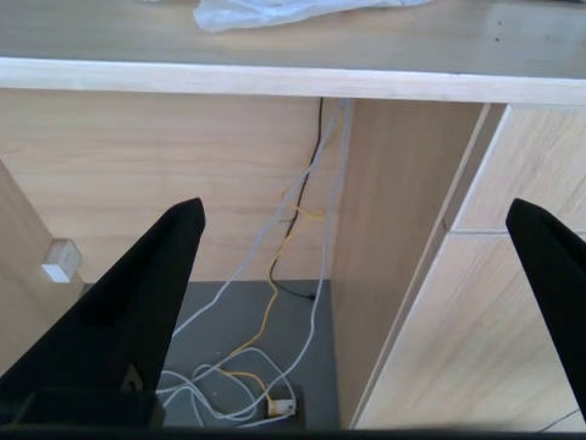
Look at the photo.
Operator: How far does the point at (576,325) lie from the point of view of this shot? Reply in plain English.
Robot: 3.5 inches from the camera.
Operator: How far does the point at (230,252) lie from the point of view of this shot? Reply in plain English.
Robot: 44.4 inches from the camera.
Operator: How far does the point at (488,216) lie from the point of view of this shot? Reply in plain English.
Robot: 13.9 inches from the camera.
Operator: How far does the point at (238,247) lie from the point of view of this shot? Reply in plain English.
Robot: 43.7 inches from the camera.
